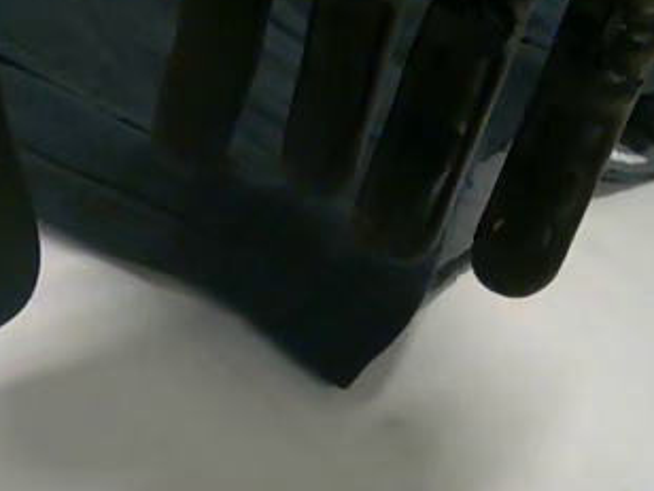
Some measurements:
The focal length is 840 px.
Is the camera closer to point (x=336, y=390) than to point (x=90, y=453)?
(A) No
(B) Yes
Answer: A
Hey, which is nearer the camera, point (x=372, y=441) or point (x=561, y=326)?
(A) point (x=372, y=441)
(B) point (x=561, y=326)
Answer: A
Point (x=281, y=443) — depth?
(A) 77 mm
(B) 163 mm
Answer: B
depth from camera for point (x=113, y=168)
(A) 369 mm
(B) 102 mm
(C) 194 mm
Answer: C
